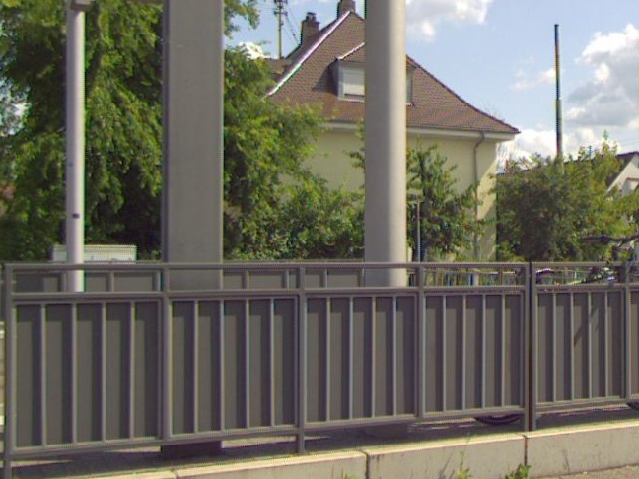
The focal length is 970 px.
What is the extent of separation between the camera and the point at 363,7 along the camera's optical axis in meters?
5.55

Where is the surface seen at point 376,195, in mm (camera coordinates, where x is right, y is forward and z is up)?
(337, 5556, 242)

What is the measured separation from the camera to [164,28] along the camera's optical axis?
5074mm

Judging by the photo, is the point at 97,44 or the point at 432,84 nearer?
the point at 97,44

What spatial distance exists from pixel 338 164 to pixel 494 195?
6.39m

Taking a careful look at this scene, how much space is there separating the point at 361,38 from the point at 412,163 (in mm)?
25974

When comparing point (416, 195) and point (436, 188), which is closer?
point (436, 188)

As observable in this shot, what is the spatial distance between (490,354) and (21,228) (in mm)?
21575

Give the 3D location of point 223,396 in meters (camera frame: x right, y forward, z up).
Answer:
(-0.47, 5.04, -0.76)

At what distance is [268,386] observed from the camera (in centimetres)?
509

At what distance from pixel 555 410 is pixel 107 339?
275cm

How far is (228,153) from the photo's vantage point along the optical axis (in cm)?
2788

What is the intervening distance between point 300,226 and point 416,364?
926 inches

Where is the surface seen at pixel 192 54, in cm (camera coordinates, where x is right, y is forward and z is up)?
(-62, 512, 90)

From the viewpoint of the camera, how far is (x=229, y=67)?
28747 millimetres

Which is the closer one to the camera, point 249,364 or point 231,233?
point 249,364

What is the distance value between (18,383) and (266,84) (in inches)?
1210

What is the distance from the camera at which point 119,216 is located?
2936cm

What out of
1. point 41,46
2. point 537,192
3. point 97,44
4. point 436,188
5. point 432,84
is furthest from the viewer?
point 432,84

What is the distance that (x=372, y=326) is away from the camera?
530 centimetres

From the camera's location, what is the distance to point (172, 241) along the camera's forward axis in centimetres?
509

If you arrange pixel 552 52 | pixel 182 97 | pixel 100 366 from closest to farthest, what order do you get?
1. pixel 100 366
2. pixel 182 97
3. pixel 552 52

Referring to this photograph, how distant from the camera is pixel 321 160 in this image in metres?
35.1
